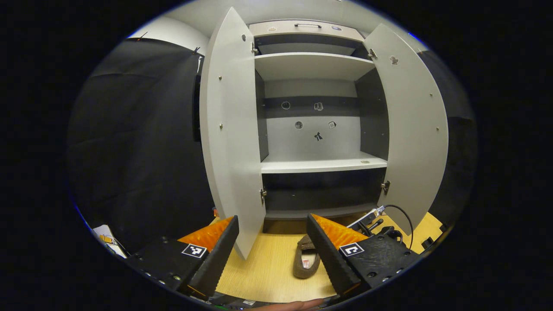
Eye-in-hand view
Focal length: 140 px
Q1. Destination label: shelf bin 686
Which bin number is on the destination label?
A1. Bin 686

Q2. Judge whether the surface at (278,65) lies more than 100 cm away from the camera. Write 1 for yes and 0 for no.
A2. 0

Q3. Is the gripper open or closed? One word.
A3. Open

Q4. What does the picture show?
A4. A fisheye view of a gripper in front of an open pale cabinet with shelves, with a shoe on the floor below.

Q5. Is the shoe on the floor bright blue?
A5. No, it's brownish.

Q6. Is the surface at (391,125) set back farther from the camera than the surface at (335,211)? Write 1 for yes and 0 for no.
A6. 0

